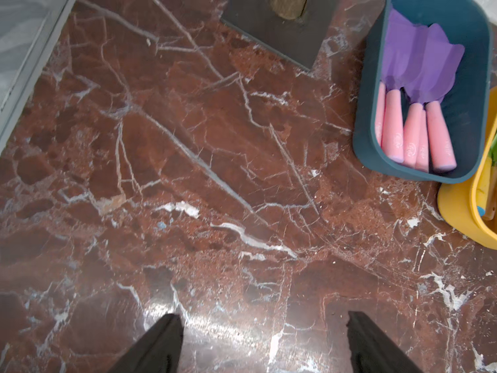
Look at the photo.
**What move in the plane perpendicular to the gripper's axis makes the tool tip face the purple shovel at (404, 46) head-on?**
20.7 cm to the right and 12.7 cm up.

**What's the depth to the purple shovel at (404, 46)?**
Estimated at 32.4 cm.

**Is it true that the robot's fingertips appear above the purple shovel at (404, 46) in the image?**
No.

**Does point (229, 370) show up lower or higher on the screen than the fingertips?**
Point (229, 370) is lower in the frame.

